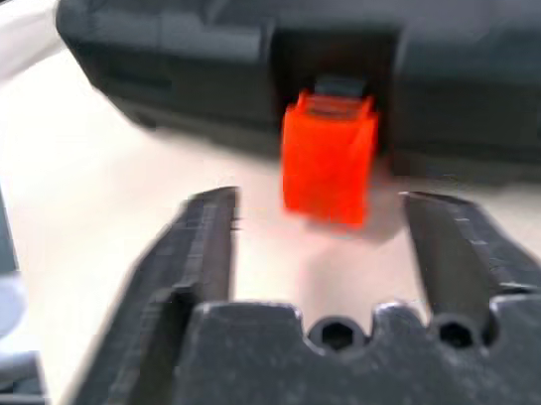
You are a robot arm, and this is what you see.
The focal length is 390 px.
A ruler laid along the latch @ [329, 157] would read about 4.4 centimeters.
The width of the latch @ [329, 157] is 2.8 centimeters.
